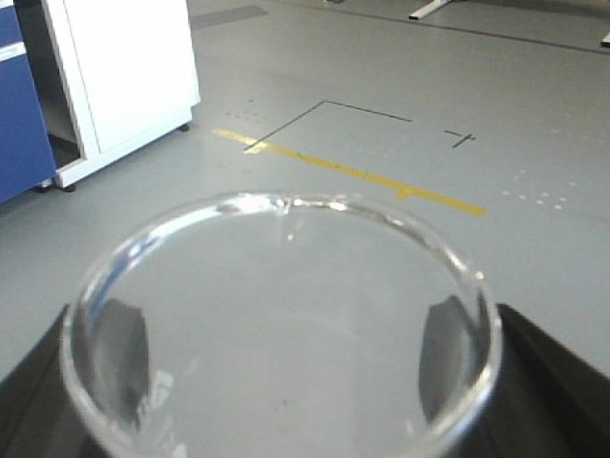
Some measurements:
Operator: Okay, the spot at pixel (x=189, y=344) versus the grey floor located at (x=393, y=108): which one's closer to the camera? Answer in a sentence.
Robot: It looks like the spot at pixel (x=189, y=344) is nearer.
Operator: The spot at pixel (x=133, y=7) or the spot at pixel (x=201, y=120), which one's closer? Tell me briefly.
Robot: The spot at pixel (x=133, y=7), by the look of it.
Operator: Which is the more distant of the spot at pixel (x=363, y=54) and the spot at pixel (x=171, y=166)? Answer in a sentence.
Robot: The spot at pixel (x=363, y=54), it's more distant.
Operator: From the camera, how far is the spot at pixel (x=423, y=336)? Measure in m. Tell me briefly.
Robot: Close to 0.11 meters.
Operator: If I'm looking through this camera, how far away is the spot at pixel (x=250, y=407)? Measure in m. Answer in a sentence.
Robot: It's about 0.12 meters away.
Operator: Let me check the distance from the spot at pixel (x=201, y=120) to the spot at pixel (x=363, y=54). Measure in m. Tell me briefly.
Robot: roughly 1.01 meters
